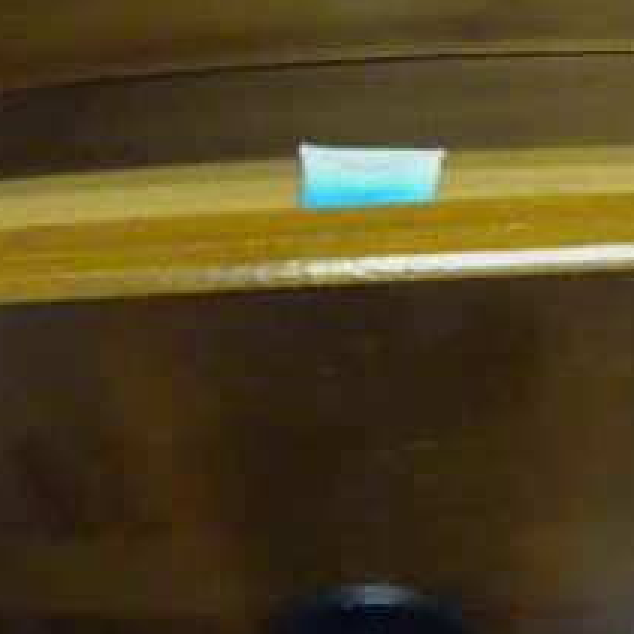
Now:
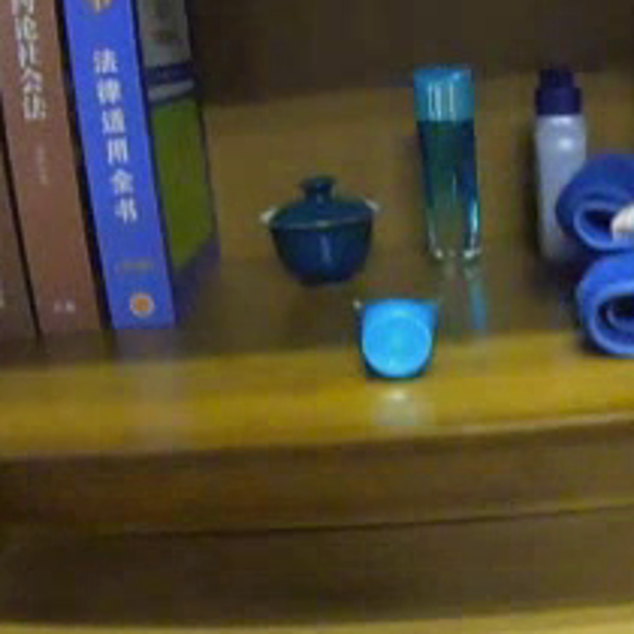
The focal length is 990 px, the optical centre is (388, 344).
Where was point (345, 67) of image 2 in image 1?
out of view
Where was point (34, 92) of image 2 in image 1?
out of view
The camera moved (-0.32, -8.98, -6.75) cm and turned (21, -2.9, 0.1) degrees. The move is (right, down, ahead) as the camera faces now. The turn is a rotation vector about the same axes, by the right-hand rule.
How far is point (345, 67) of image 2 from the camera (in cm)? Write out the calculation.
Match in image 1: out of view, so can't triangulate
Depth ≈ 66.9 cm
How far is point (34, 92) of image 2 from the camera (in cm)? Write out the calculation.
Match in image 1: out of view, so can't triangulate
Depth ≈ 50.8 cm
